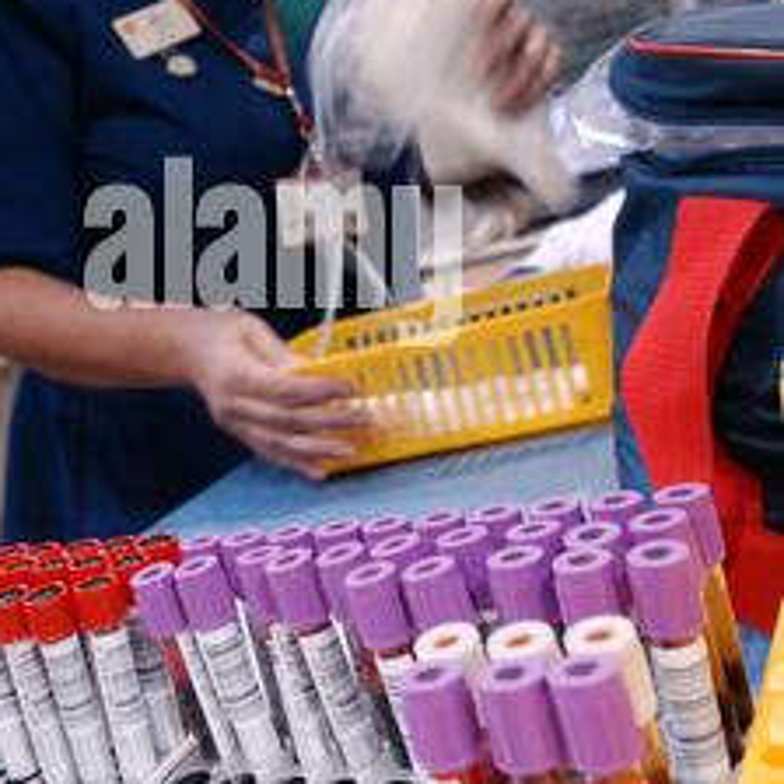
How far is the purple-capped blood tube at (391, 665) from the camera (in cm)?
64.2
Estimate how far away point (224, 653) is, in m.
0.74
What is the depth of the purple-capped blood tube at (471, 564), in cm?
66.5
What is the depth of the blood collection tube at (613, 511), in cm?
66.6
